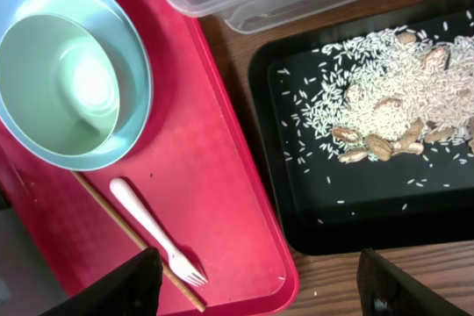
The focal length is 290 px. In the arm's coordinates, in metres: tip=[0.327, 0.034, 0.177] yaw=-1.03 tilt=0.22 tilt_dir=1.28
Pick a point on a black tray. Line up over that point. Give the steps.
Black tray: at (443, 218)
Spot straight below the gripper: (288, 143)
Offset right in the image ≈ 0.145 m
Offset up in the image ≈ -0.064 m
Image right, in the arm's axes = (cos(yaw), sin(yaw)) = (cos(-1.03), sin(-1.03)) = (0.515, -0.857)
Image up, in the arm's axes = (-sin(yaw), cos(yaw)) = (0.857, 0.515)
Move = offset right × image right + offset up × image up = 0.145 × (0.515, -0.857) + (-0.064) × (0.857, 0.515) = (0.020, -0.157) m
Target = tip + move = (0.327, 0.034) + (0.020, -0.157) = (0.347, -0.123) m
Length of the move = √(0.020² + (-0.157)²) = 0.158 m
Lined up to begin with (within 0.02 m)? 0.158 ≥ 0.02, so no
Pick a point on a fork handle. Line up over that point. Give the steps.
Fork handle: at (125, 196)
Spot straight below the gripper: (288, 143)
Offset right in the image ≈ -0.175 m
Offset up in the image ≈ -0.064 m
Image right, in the arm's axes = (cos(yaw), sin(yaw)) = (cos(-1.03), sin(-1.03)) = (0.515, -0.857)
Image up, in the arm's axes = (-sin(yaw), cos(yaw)) = (0.857, 0.515)
Move = offset right × image right + offset up × image up = -0.175 × (0.515, -0.857) + (-0.064) × (0.857, 0.515) = (-0.145, 0.117) m
Target = tip + move = (0.327, 0.034) + (-0.145, 0.117) = (0.182, 0.151) m
Length of the move = √((-0.145)² + 0.117²) = 0.186 m
Lined up to begin with (within 0.02 m)? 0.186 ≥ 0.02, so no
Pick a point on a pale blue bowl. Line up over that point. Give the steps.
Pale blue bowl: at (98, 14)
Spot straight below the gripper: (288, 143)
Offset right in the image ≈ -0.172 m
Offset up in the image ≈ 0.115 m
Image right, in the arm's axes = (cos(yaw), sin(yaw)) = (cos(-1.03), sin(-1.03)) = (0.515, -0.857)
Image up, in the arm's axes = (-sin(yaw), cos(yaw)) = (0.857, 0.515)
Move = offset right × image right + offset up × image up = -0.172 × (0.515, -0.857) + 0.115 × (0.857, 0.515) = (0.010, 0.207) m
Target = tip + move = (0.327, 0.034) + (0.010, 0.207) = (0.337, 0.241) m
Length of the move = √(0.010² + 0.207²) = 0.207 m
Lined up to begin with (within 0.02 m)? 0.207 ≥ 0.02, so no
